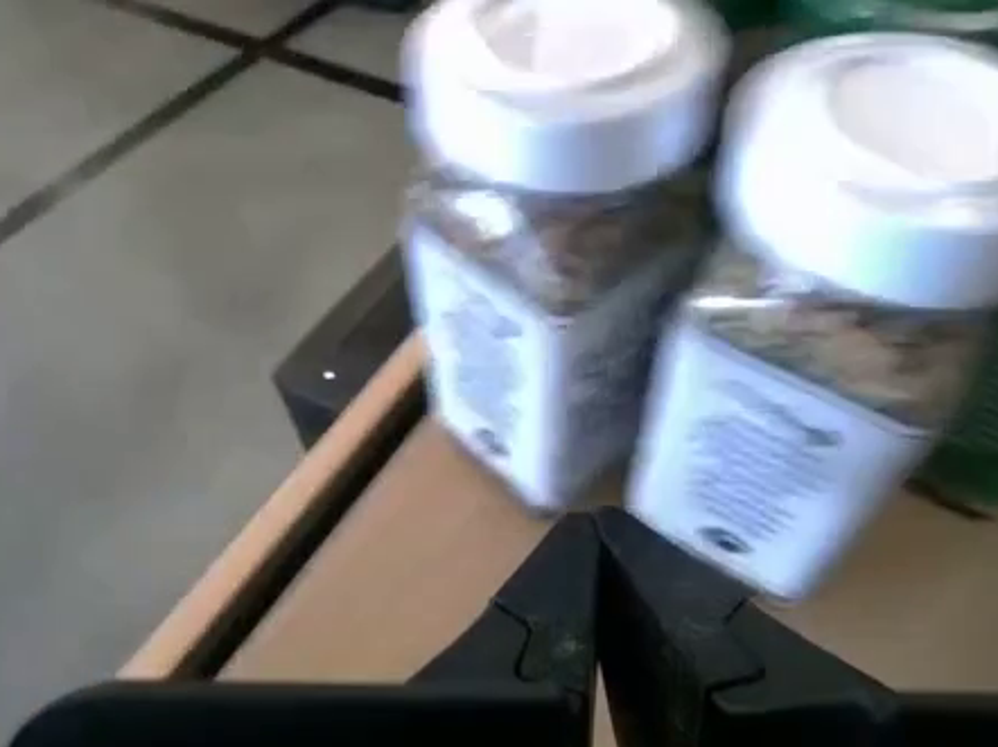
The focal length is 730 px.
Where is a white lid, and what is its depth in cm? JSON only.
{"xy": [565, 86], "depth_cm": 10.0}
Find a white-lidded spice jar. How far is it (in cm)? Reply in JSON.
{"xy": [926, 161], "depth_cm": 8.8}
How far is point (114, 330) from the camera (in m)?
1.35
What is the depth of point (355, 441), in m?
0.23
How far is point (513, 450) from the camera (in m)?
0.16
